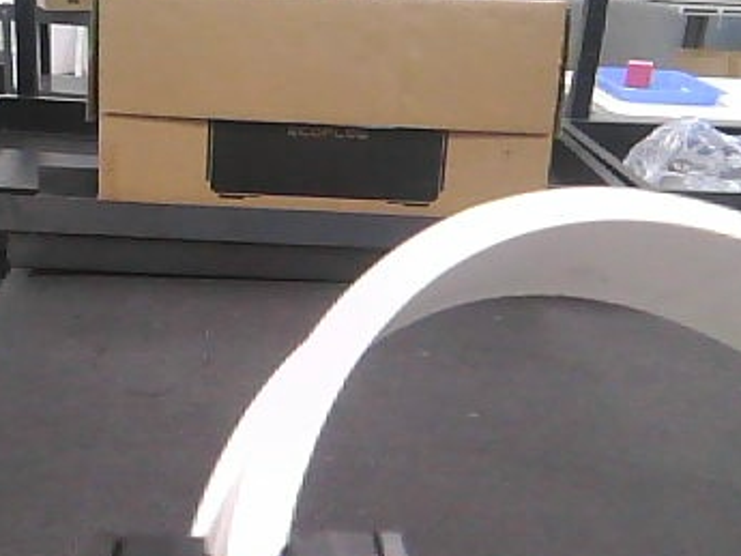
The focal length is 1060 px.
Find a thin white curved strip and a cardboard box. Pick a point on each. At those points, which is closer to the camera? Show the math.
Thin white curved strip: pixel (716, 271), depth ≈ 17.6 cm
Cardboard box: pixel (291, 99), depth ≈ 107.1 cm
Depths: 17.6 < 107.1
Closer to the camera: thin white curved strip
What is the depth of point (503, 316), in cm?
103.7
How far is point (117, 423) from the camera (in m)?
0.819
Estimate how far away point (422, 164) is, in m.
1.089
